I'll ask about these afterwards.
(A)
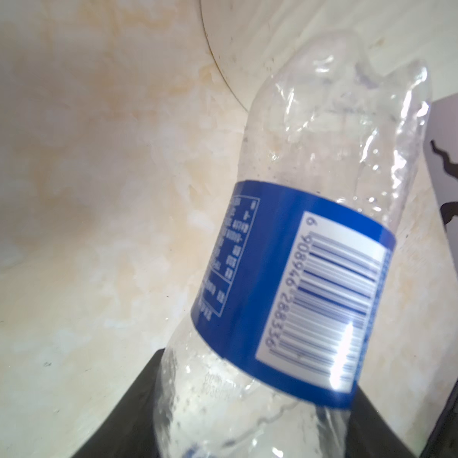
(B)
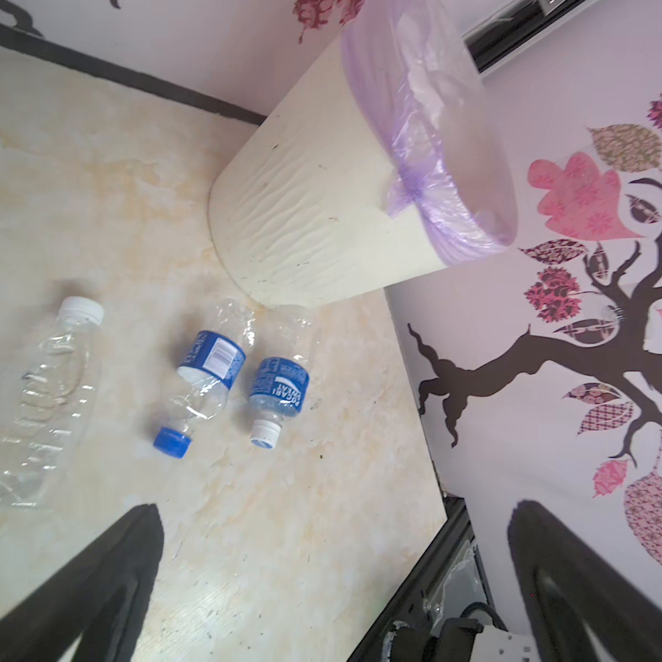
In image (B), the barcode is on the left.
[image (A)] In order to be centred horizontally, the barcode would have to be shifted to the left.
